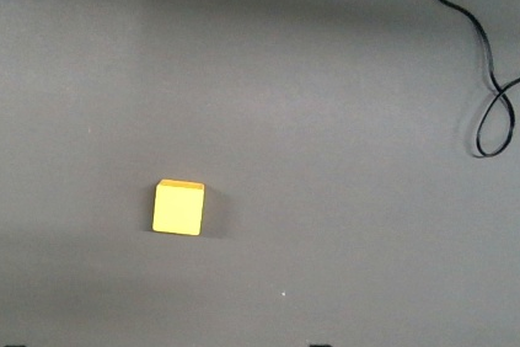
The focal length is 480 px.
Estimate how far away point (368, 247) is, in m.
0.555
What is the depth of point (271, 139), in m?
0.540
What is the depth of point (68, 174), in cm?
55.2
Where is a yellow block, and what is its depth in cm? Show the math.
Location: (180, 198)
Edge pixels: (175, 233), (181, 181)
Size in the image = sqrt((181 - 175)^2 + (233 - 181)^2) = 52 px
Physical size ≈ 5.6 cm
Distance from the camera = focal length * physical size / size in the image = 480 * 5.6 / 52 = 51.7 cm
